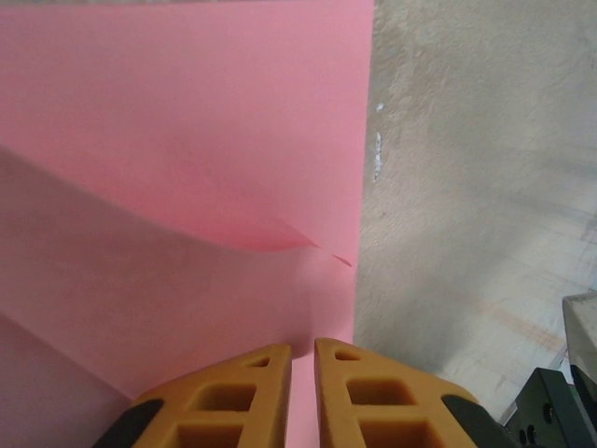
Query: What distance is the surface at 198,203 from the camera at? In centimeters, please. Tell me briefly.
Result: The depth of the surface at 198,203 is 6.3 cm.
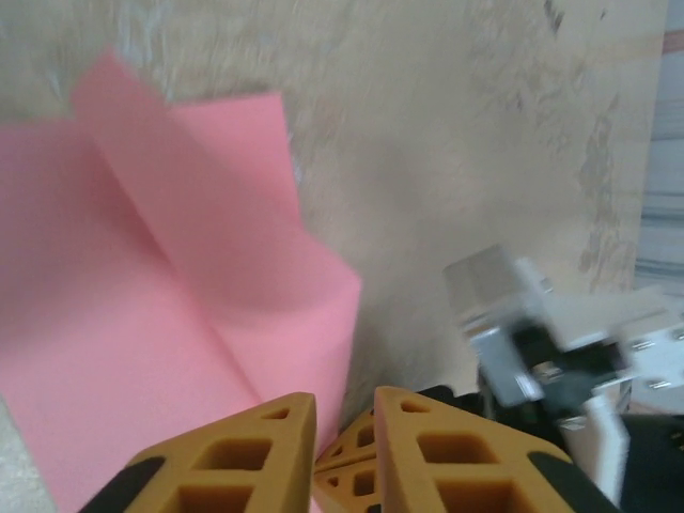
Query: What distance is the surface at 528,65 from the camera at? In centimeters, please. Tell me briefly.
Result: The depth of the surface at 528,65 is 26.7 cm.
